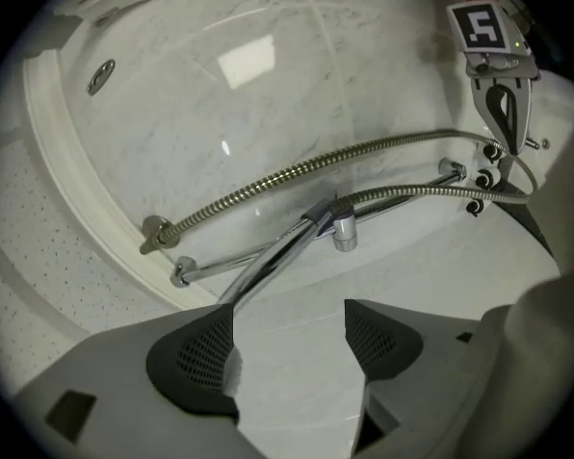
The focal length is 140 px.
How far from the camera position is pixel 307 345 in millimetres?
288

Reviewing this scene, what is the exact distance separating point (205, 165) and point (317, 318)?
1.315 ft

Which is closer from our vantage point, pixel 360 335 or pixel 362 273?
pixel 360 335

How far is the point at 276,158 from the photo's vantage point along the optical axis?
0.199m

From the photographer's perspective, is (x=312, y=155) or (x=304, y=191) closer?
(x=312, y=155)

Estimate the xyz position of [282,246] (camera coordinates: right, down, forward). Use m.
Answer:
(-0.005, 0.018, 0.149)

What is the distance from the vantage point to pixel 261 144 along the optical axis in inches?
7.27

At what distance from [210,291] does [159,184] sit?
11.63 inches

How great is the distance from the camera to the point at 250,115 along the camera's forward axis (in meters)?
0.160

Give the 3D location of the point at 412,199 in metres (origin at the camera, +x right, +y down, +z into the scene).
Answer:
(0.220, -0.053, 0.206)

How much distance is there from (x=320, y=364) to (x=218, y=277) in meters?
0.318

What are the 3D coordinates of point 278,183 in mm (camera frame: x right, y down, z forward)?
(-11, -60, 185)

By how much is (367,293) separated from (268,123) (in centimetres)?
41.9

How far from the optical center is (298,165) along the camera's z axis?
0.179 metres

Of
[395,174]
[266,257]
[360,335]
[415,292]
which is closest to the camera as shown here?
[360,335]

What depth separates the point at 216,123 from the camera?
158mm

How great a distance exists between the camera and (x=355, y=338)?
7.1 centimetres

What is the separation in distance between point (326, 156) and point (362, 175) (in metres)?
0.097

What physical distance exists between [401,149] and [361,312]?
28.4 cm

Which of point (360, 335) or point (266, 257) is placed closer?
point (360, 335)

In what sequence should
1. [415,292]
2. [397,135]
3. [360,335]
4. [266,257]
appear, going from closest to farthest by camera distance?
1. [360,335]
2. [266,257]
3. [397,135]
4. [415,292]

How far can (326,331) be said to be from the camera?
0.982ft

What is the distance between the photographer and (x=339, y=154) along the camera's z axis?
174mm
